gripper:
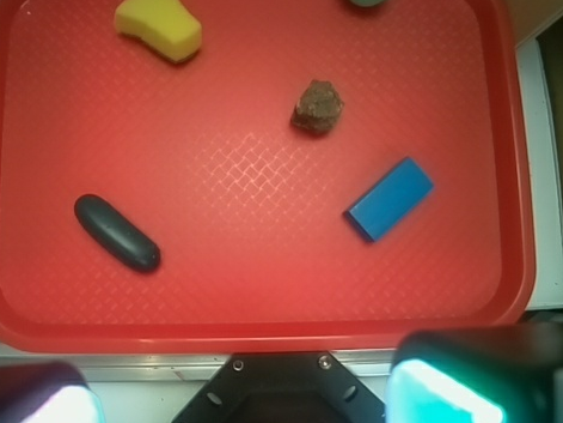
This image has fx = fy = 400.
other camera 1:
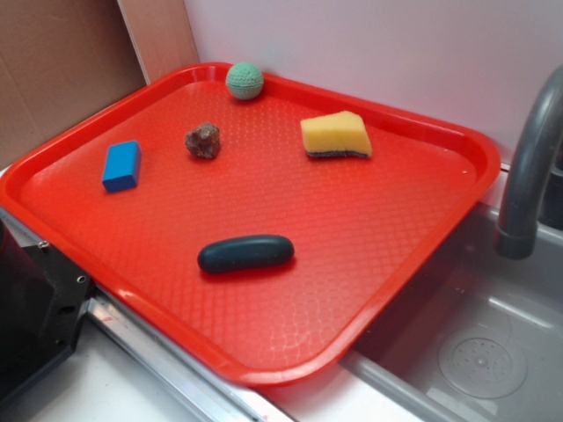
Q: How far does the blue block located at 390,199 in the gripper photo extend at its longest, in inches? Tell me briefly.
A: That's around 2.5 inches.
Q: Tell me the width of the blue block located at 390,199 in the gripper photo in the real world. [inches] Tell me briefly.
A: I'd say 1.2 inches.
